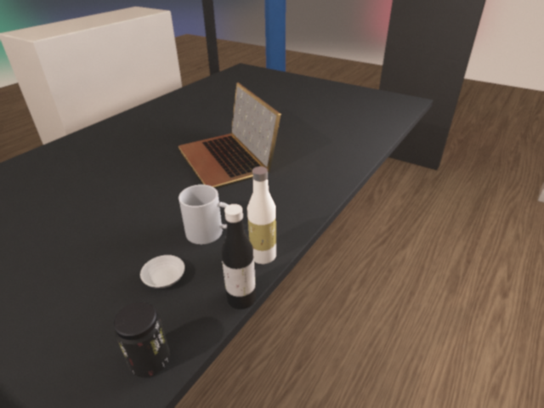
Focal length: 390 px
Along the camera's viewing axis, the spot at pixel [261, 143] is 120.6 cm out.
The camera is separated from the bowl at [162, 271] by 86.3 cm.
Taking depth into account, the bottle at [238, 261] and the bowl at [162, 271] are 24.9 cm apart.
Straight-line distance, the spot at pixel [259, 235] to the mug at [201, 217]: 15.3 cm.
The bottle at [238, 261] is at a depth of 70.1 cm.
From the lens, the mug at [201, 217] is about 89.3 cm away.
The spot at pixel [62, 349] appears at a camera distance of 71.2 cm.
